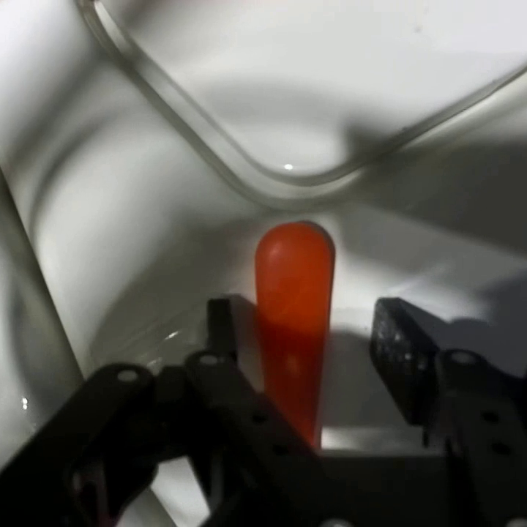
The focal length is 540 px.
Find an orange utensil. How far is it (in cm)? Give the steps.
Position in the image: (295, 257)
Edge pixels: (258, 330), (326, 336)
Size in pixels = √((326 − 258)² + (336 − 330)²) = 68 px
Actual size ≈ 2.0 cm
Distance from the camera = focal length × actual size / size in pixels = 540 × 2.0 / 68 = 15.9 cm
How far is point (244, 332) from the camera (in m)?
0.172
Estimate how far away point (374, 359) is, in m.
0.167
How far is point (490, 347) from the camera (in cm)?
17.4
